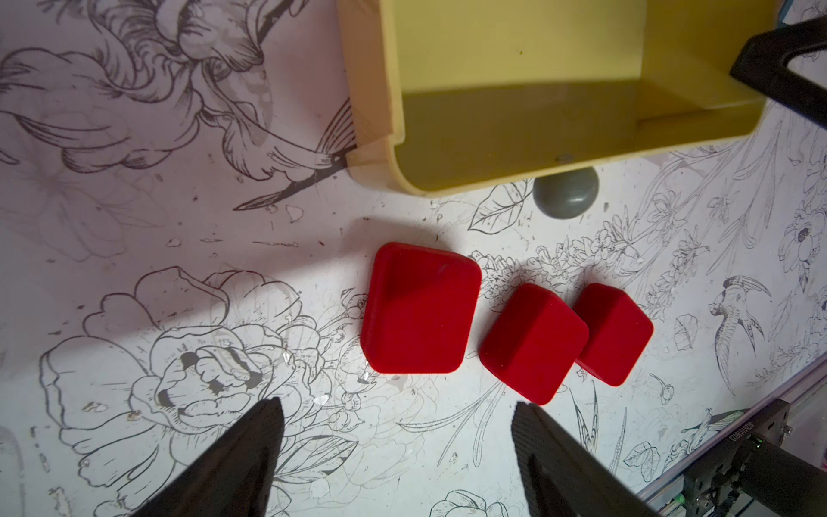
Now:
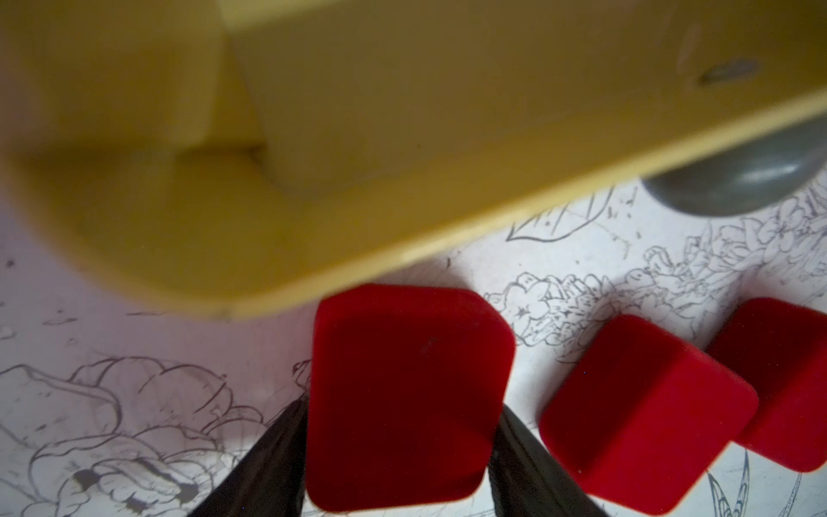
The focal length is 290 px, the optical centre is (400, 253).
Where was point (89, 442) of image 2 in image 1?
[201, 330]
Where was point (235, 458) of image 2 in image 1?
[292, 355]
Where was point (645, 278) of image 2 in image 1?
[536, 264]
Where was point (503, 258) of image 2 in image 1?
[465, 240]
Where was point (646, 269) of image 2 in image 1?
[537, 258]
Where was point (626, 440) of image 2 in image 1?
[525, 346]
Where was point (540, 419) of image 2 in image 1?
[480, 348]
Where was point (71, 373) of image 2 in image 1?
[206, 277]
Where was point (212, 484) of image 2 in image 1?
[272, 374]
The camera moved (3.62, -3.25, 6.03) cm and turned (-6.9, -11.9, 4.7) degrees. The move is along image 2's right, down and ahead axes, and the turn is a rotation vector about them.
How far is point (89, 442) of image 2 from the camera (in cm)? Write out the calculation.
In image 1: (201, 330)
Lens distortion: small, but non-square pixels can throw off triangulation
Depth by eye ≈ 8.8 cm
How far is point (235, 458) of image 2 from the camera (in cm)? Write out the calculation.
In image 1: (292, 355)
Lens distortion: small, but non-square pixels can throw off triangulation
Depth by eye ≈ 9.8 cm
